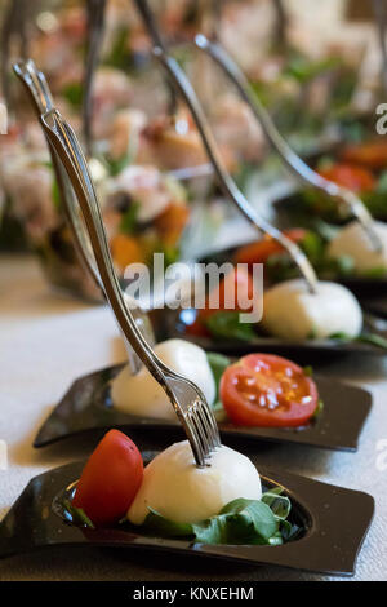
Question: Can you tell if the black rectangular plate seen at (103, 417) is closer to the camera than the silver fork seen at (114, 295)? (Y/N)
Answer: N

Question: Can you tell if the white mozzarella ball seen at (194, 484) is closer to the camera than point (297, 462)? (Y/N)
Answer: Y

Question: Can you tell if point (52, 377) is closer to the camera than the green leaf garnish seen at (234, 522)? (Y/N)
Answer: N

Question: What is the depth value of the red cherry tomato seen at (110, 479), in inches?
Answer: That's 15.2 in.

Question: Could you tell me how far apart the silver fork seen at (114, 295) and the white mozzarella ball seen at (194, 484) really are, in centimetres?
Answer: Close to 5.3 cm.

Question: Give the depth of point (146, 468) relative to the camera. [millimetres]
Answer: Approximately 395 mm.

